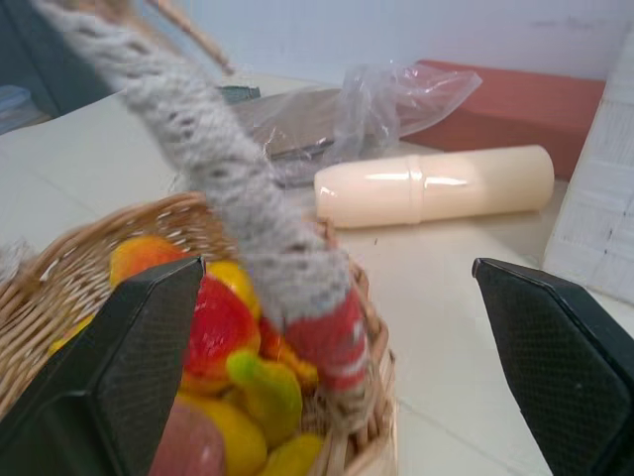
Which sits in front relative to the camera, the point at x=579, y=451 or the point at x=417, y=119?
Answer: The point at x=579, y=451
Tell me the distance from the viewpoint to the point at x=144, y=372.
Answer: 2.6 in
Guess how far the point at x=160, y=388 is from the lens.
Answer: 2.9 in
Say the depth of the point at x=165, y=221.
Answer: 9.6 in
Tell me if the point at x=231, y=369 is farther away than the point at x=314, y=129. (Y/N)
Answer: N
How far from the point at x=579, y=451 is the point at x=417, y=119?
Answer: 14.8 in
